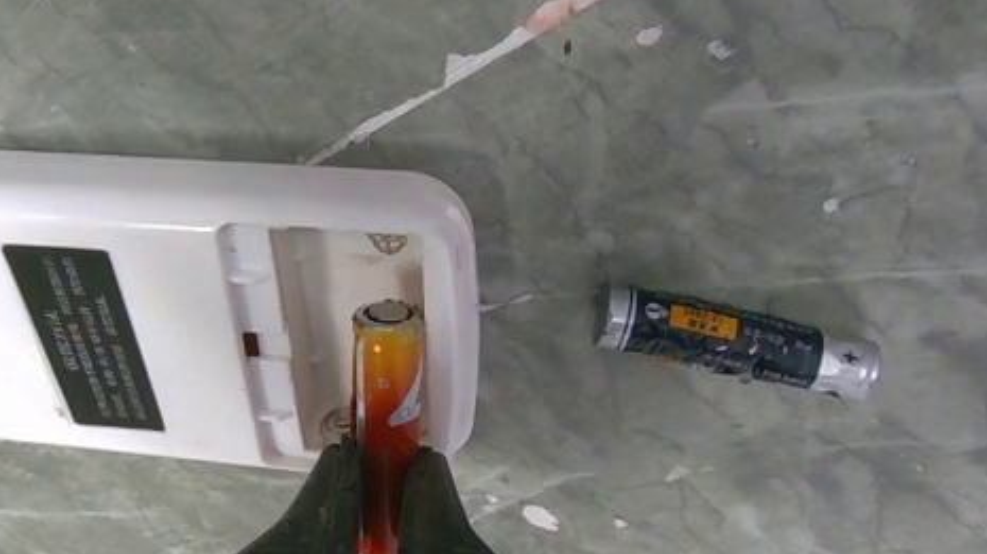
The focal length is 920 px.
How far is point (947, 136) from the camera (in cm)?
12.1
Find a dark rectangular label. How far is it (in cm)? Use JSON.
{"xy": [66, 279], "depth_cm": 13.7}
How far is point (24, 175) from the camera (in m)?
0.13
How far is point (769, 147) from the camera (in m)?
0.12
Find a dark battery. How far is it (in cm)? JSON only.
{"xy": [680, 327], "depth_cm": 13.7}
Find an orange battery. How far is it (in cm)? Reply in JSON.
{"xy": [385, 323], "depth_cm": 13.2}
